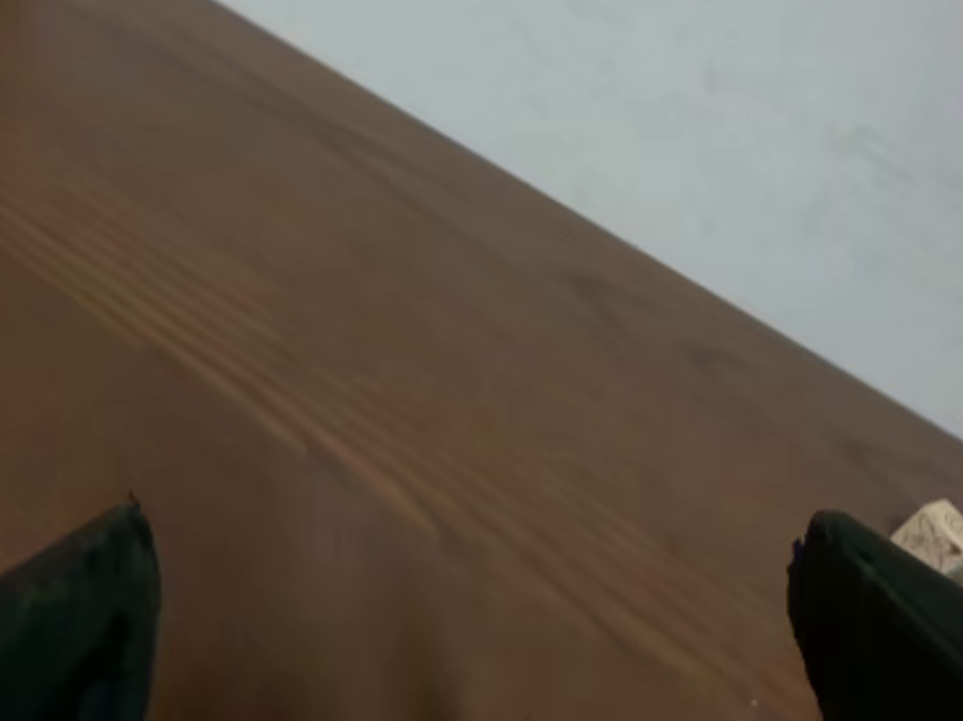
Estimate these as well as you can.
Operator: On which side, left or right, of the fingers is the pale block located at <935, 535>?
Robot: right
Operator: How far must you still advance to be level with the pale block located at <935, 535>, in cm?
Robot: 25.8
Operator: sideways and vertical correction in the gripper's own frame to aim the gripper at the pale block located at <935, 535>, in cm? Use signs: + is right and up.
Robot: 23.9, -25.2
